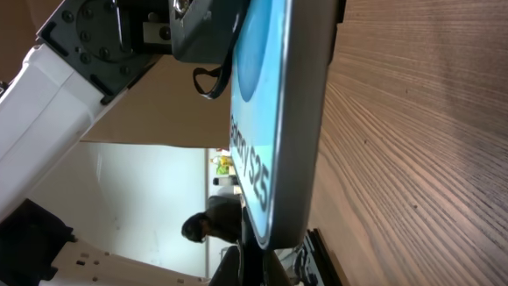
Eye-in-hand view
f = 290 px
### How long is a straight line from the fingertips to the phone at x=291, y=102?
6.8 centimetres in a straight line.

